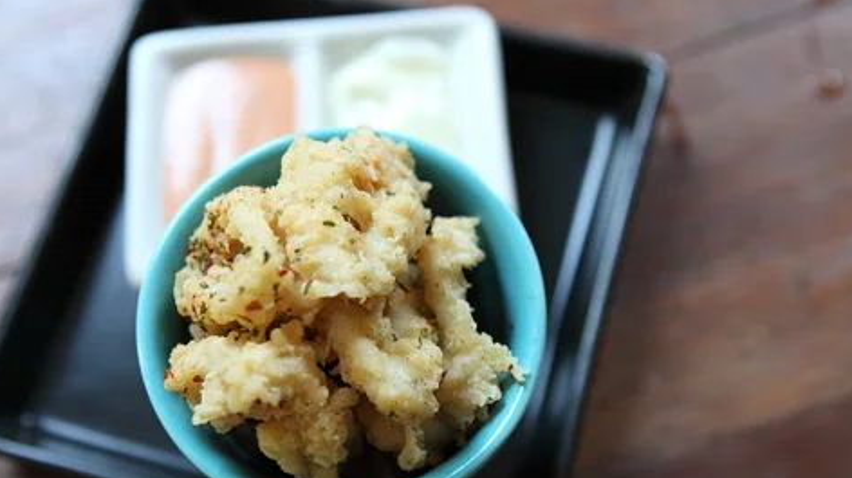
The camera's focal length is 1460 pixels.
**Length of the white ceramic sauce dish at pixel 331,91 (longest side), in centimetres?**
13.0

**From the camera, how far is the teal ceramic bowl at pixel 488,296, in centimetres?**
41.9

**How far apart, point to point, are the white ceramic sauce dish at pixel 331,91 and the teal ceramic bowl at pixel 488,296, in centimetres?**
12.5

